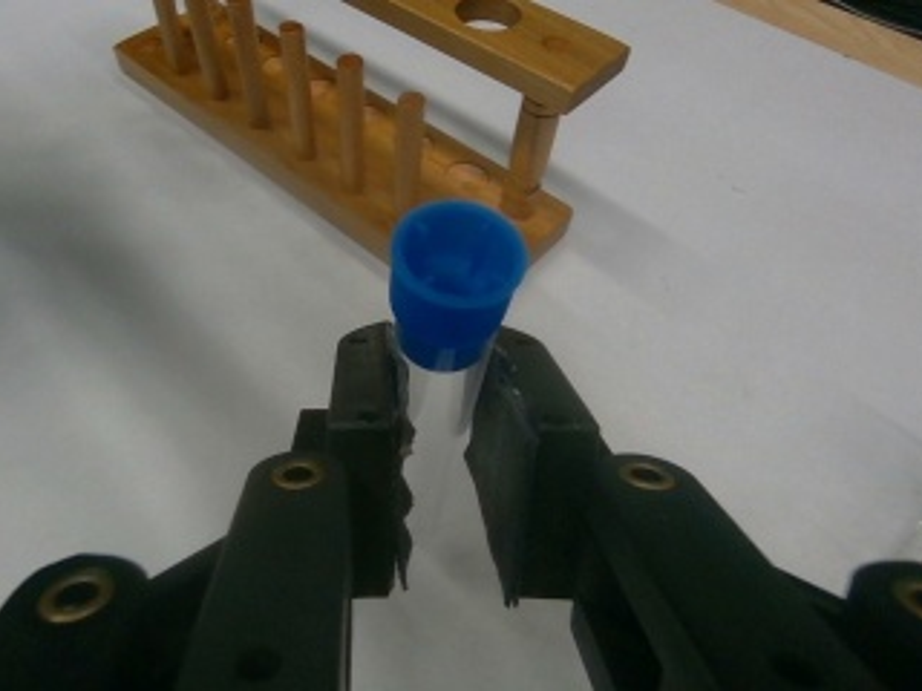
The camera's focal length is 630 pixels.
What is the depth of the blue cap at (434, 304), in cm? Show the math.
Actual size ≈ 2.0 cm
Opposite edges: (409, 359), (482, 205)
Apparent size = √((482 - 409)² + (359 - 205)²) = 170 px
Distance from the camera = focal length × actual size / apparent size = 630 × 2.0 / 170 = 7.4 cm
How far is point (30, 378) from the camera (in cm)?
22.6
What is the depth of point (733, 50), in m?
0.354
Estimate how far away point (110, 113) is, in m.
0.316
